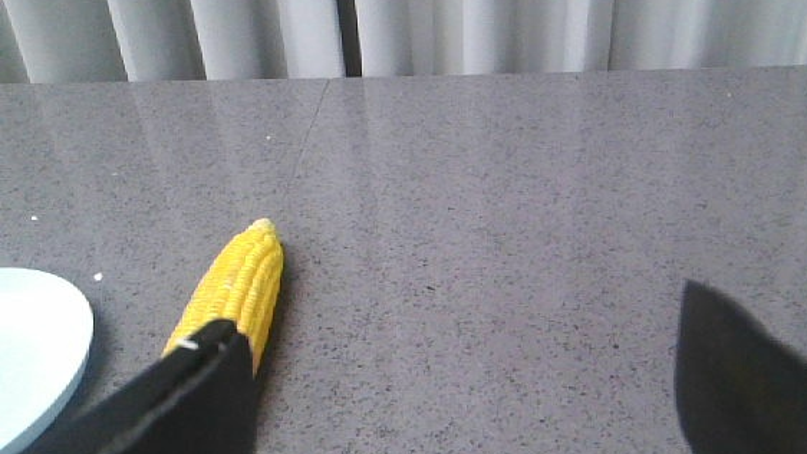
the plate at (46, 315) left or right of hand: left
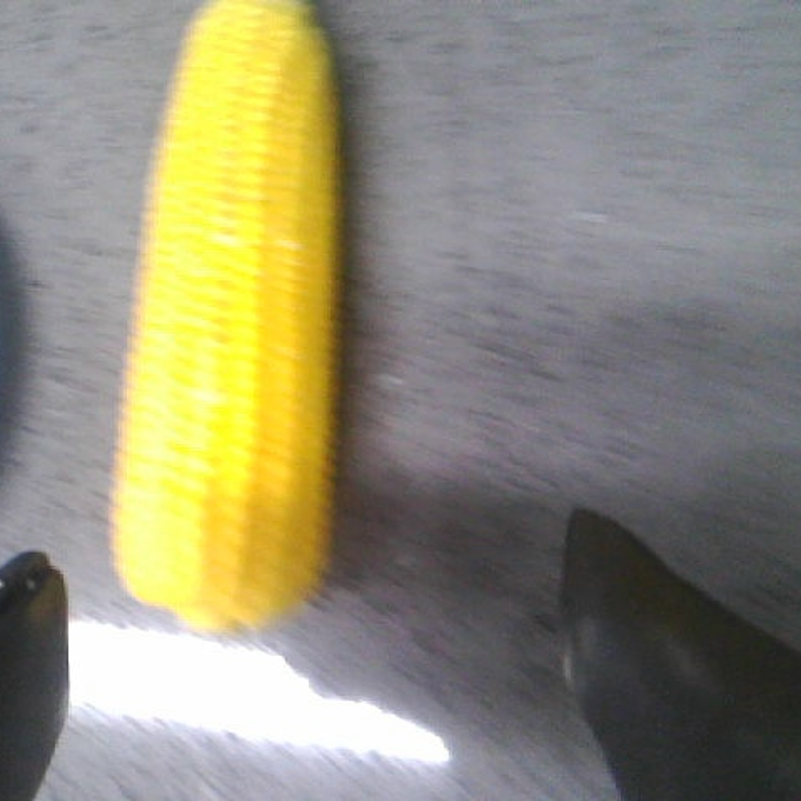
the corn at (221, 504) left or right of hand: left
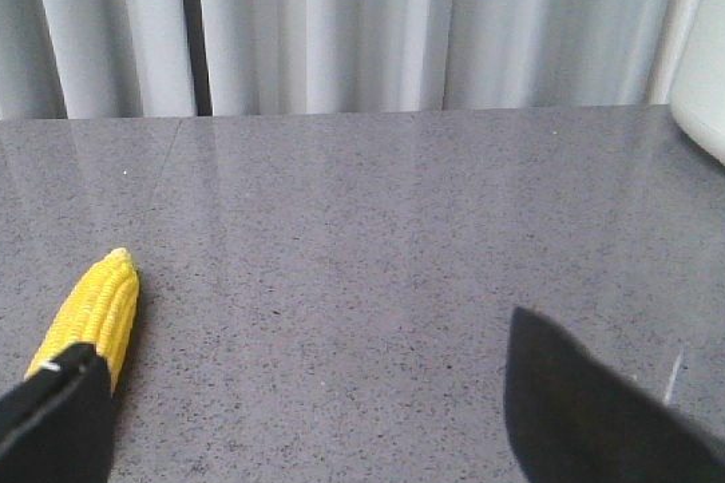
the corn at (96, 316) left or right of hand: left
